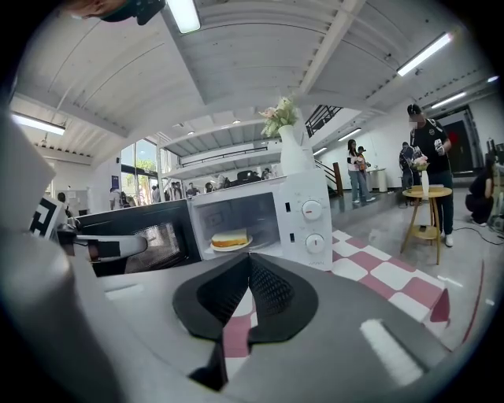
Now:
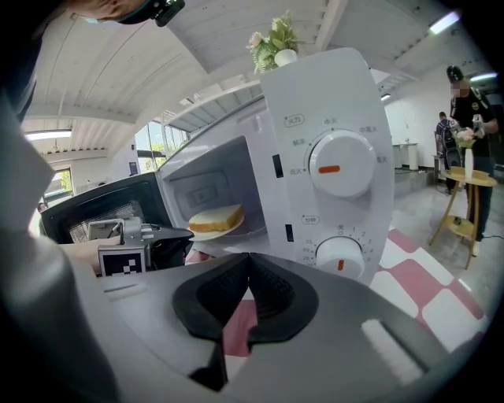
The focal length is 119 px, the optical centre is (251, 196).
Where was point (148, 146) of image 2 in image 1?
[133, 161]
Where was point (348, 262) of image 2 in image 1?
[318, 241]
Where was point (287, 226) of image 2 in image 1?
[290, 234]
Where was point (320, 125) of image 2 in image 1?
[307, 197]
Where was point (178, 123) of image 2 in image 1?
[172, 148]
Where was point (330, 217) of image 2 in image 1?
[309, 226]
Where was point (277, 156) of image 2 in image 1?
[288, 203]
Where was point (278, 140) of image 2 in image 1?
[291, 200]
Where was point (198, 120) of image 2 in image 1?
[192, 147]
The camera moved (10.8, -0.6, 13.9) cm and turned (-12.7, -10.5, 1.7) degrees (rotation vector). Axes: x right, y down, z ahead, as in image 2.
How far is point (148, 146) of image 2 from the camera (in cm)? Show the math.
In image 1: (133, 161)
Lens distortion: too large to triangulate
Depth ≈ 350.9 cm
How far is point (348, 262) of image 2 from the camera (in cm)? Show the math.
In image 1: (318, 241)
Lens distortion: too large to triangulate
Depth ≈ 6.4 cm
